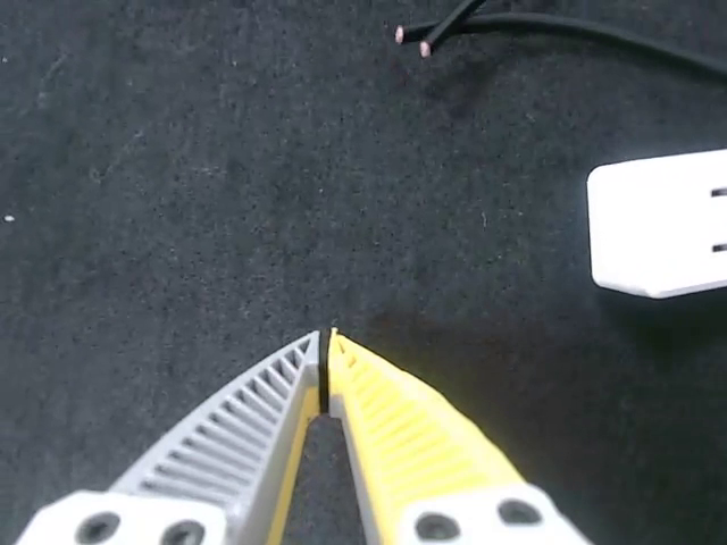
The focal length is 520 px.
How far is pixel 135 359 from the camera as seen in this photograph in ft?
0.48

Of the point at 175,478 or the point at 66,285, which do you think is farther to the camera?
the point at 66,285

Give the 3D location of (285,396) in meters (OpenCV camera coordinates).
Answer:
(-0.013, 0.027, 0.105)

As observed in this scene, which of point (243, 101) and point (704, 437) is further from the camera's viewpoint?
point (243, 101)

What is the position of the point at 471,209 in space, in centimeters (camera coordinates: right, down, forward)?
(3.3, -1.6, 14.2)

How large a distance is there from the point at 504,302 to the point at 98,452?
0.388ft

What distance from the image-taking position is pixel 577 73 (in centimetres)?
14.5

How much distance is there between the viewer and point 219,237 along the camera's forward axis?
0.15 metres

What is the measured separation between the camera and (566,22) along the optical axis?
5.80 inches

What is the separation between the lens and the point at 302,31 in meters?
0.15

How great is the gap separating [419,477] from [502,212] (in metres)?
0.08

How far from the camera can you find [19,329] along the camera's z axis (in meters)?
0.15

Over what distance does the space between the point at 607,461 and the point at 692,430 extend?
0.073 feet

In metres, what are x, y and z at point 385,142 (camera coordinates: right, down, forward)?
(0.010, -0.035, 0.148)

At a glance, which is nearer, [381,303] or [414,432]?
[414,432]

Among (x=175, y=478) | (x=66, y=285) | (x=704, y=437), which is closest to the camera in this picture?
(x=175, y=478)

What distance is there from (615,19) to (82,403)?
185 mm

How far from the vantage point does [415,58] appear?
15.0cm

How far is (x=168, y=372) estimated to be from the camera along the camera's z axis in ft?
0.47

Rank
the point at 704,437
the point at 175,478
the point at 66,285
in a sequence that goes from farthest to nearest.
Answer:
the point at 66,285
the point at 704,437
the point at 175,478

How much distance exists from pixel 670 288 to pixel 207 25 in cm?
14.5

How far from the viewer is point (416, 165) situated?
146mm

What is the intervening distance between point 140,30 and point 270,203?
0.07 metres
